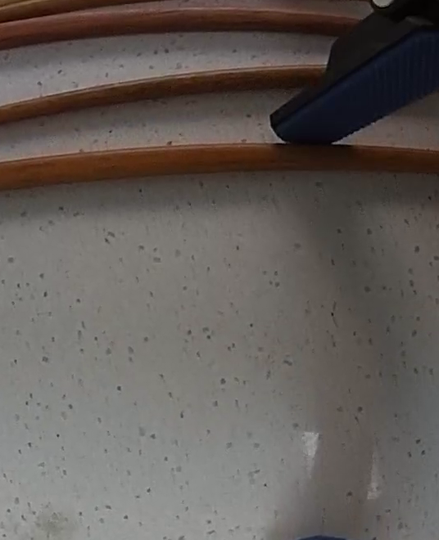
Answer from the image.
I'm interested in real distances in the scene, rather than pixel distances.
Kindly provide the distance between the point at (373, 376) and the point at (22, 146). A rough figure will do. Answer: about 0.11 m
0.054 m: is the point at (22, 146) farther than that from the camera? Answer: yes
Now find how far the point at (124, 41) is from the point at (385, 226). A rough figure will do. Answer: about 0.09 m
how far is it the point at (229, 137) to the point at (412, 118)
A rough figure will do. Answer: about 0.05 m
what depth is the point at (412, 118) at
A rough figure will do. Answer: about 0.13 m
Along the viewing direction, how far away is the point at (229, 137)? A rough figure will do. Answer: about 0.13 m
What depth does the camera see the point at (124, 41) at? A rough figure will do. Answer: about 0.13 m
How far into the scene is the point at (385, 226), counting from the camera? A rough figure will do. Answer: about 0.12 m
